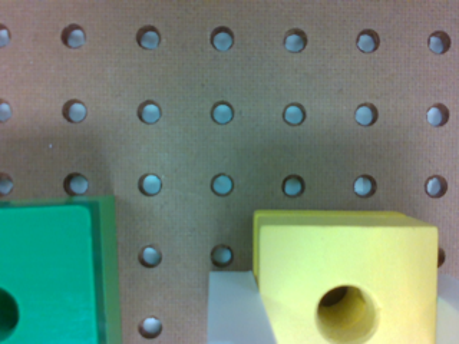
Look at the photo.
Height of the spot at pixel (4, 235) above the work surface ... 0.03 metres.
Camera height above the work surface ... 0.16 metres.
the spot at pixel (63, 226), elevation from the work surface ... 0.03 metres.
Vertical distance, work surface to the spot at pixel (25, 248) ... 0.03 metres.
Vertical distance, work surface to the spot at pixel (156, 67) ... 0.00 metres.
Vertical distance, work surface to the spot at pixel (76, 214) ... 0.03 metres.
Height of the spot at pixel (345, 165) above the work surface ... 0.00 metres.
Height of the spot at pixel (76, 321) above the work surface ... 0.03 metres.
